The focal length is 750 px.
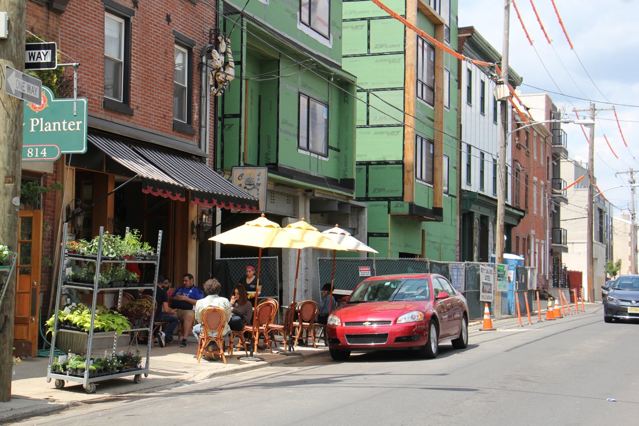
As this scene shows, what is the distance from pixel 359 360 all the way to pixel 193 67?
7.40 meters

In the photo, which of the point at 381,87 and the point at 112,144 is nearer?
the point at 112,144

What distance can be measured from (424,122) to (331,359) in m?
15.4

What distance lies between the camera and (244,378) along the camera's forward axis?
434 inches

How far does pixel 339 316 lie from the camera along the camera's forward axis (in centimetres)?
1306

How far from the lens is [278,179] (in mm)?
18328

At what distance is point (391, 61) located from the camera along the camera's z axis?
26.3 metres

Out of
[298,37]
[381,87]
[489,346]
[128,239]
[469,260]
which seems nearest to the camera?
[128,239]

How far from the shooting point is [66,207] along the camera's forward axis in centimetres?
1266

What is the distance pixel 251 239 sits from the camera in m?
13.1

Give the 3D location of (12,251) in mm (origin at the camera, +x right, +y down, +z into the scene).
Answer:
(-3410, 429, 8281)

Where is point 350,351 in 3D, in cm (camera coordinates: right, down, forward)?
(54, 246, 1320)

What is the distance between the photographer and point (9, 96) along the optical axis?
8.32 meters

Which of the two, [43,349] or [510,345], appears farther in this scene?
[510,345]

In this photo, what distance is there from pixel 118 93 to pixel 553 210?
45.0 metres

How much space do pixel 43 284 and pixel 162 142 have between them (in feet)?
12.4

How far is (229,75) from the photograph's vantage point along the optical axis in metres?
16.8

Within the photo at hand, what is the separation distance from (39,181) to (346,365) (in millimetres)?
5910

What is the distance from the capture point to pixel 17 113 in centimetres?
838

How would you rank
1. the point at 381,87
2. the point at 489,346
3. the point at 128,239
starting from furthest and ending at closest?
the point at 381,87
the point at 489,346
the point at 128,239

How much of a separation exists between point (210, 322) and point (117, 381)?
2.11 metres

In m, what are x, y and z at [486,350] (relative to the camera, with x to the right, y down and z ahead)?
(3.27, 2.69, 14.58)

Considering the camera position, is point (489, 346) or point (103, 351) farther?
point (489, 346)
